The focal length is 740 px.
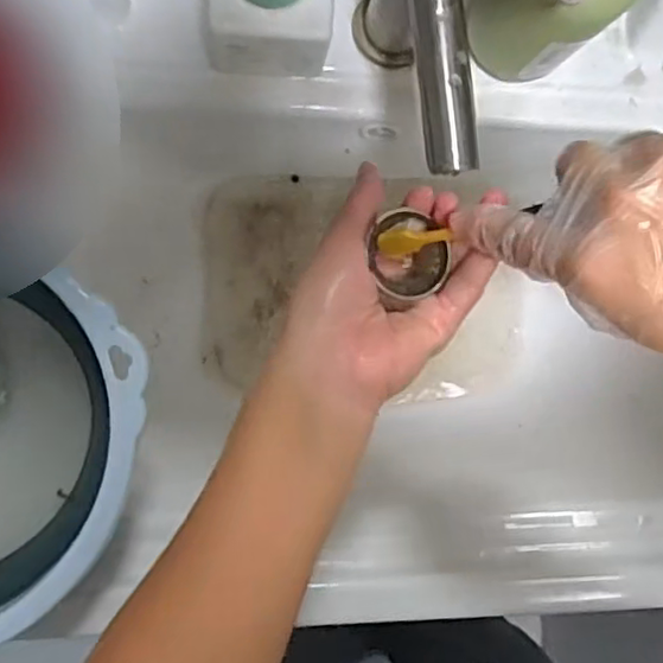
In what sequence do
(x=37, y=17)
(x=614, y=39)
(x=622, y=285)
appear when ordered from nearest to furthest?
(x=622, y=285), (x=37, y=17), (x=614, y=39)

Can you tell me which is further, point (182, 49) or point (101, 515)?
point (182, 49)

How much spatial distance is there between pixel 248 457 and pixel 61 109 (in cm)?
30.8

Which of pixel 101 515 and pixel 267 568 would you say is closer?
pixel 267 568

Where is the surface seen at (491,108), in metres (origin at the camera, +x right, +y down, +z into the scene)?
(0.116, -0.162, 0.531)

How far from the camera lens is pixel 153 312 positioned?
1.936 ft

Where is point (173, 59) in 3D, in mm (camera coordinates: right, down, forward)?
(-113, -195, 534)

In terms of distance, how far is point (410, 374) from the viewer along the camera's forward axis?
1.080ft

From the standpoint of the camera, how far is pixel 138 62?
1.706 ft

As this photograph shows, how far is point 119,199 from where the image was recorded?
0.553 m

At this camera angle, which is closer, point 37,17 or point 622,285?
point 622,285

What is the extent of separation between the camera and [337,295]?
330 millimetres

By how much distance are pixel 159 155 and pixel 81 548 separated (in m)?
0.298

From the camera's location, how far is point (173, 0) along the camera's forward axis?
1.675 ft

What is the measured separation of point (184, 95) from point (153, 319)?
173 mm

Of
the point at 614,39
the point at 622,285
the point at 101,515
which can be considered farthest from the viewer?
the point at 614,39

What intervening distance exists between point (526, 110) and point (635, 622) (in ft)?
1.599

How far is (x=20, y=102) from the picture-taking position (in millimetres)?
476

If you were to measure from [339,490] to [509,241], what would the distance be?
0.127m

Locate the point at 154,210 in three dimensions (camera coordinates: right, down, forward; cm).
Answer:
(-13.6, -9.4, 57.6)

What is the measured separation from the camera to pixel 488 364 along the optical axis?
63.5 centimetres

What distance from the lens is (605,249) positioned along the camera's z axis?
9.64 inches

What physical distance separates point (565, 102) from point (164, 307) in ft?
1.127
